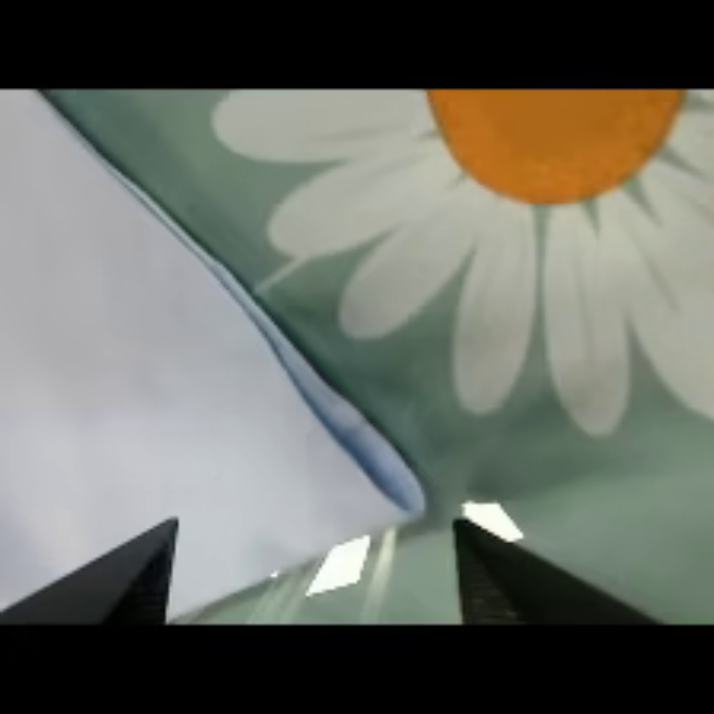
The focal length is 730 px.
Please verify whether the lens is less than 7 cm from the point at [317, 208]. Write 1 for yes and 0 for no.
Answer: 0
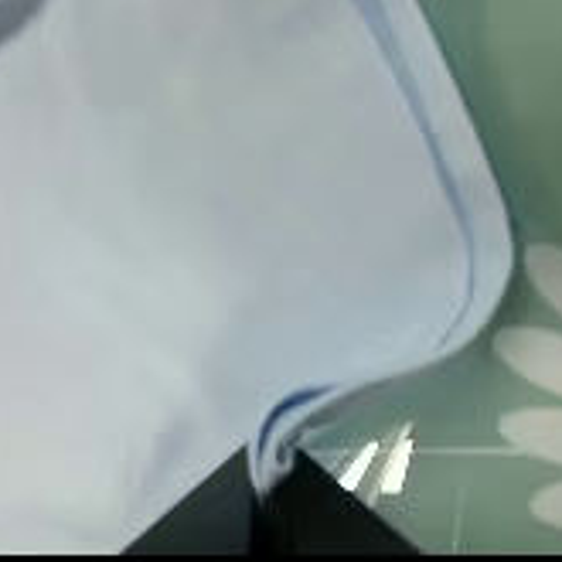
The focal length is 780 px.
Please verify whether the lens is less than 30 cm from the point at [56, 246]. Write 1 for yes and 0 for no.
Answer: 1
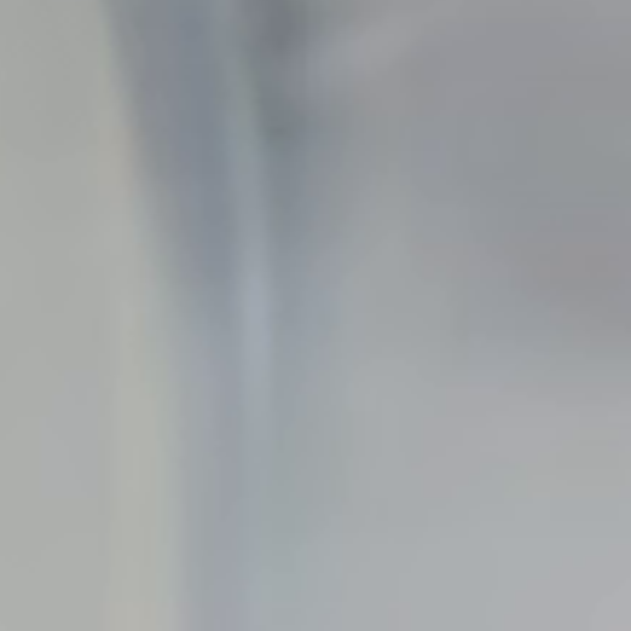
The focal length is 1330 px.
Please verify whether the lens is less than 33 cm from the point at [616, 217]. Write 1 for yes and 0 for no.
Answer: 1
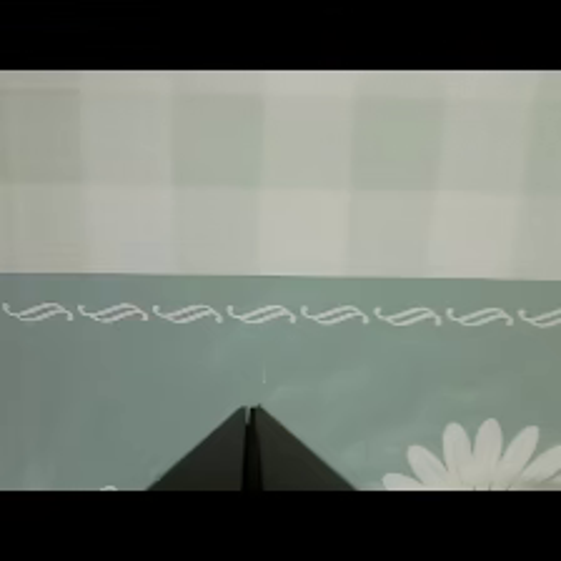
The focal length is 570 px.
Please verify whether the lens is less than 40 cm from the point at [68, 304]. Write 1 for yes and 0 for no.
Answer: 1
